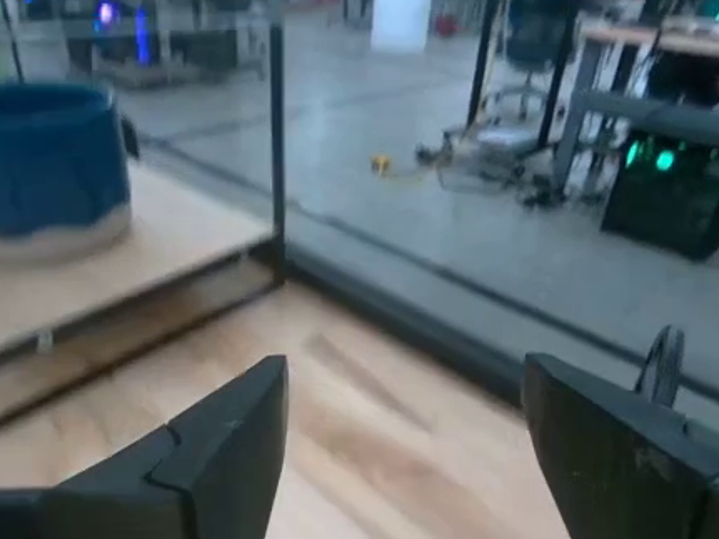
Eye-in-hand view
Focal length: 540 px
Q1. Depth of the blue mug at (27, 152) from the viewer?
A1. 1 foot

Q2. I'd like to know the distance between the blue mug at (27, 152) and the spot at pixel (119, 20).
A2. 15 feet

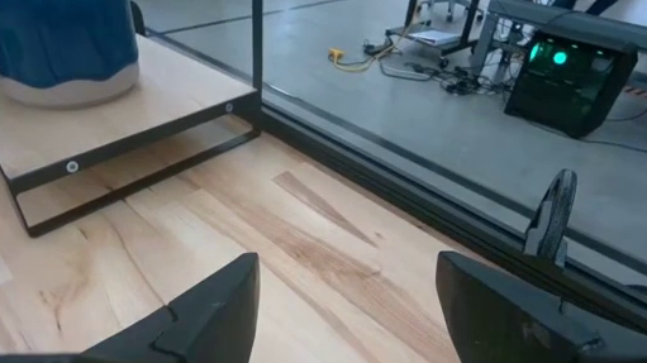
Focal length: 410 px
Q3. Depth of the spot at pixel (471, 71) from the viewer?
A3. 10 feet

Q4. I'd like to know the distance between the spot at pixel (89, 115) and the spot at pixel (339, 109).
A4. 7 feet

